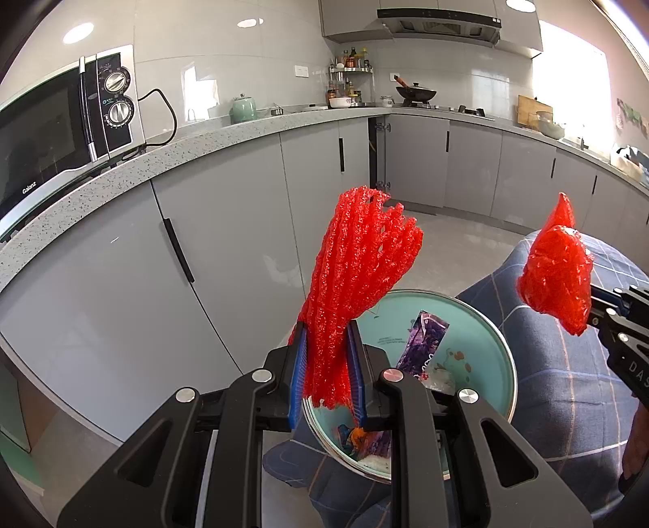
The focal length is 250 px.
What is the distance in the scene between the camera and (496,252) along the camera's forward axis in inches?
52.14

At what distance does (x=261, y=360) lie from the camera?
0.788m

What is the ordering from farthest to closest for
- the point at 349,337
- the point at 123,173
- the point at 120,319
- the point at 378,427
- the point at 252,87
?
the point at 252,87 > the point at 120,319 > the point at 123,173 > the point at 349,337 > the point at 378,427

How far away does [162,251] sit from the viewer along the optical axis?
396 millimetres

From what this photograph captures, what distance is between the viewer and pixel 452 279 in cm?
117.8

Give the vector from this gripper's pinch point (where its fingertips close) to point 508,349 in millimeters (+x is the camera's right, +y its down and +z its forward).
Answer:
(195, 52, 71)

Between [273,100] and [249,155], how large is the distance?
1047mm

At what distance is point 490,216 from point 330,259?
1910 mm

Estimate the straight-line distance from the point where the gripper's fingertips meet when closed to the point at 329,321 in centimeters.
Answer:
2.6

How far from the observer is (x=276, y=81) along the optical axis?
1.211 metres

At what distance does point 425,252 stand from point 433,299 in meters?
1.197

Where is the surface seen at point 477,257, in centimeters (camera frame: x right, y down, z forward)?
(91.5, -5.9, 130.0)

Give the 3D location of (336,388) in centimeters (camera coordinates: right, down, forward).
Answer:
(0.5, 5.8, 11.0)

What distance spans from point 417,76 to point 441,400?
2366mm

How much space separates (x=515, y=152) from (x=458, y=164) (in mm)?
443

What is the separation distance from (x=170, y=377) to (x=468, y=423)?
595 mm

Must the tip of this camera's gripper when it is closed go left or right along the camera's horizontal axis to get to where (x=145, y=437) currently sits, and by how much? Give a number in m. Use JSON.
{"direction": "left", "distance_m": 0.048}

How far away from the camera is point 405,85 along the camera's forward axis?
1.324 metres

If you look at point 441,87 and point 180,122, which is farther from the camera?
point 441,87

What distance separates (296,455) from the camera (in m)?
0.334

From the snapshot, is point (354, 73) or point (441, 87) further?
point (354, 73)

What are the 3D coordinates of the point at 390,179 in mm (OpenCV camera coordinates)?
(490, -653, 1739)

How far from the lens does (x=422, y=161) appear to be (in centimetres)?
154.9

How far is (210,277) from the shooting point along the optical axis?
1.724 feet

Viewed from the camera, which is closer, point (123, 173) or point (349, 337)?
point (349, 337)

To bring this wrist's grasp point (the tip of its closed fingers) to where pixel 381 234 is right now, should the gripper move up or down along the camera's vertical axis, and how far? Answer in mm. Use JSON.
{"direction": "up", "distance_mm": 49}

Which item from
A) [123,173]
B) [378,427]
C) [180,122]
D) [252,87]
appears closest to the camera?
[378,427]
